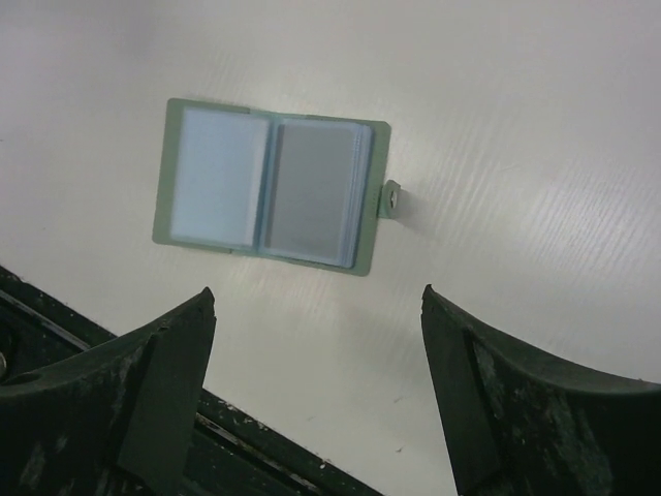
> In terms of distance from the camera, does the point at (412, 95) exceed the point at (130, 191)? Return a boolean.
False
> Which object has the greater depth, the point at (607, 209) or the point at (262, 184)?
The point at (262, 184).
> How far is the point at (607, 209) from the point at (262, 184) in cm? Roughly is fine. Don't use digits.
Twenty-two centimetres.
> How distant is the point at (412, 95) from the point at (461, 156) in cm? Roughly is fine. Don't use digits.
Five centimetres.
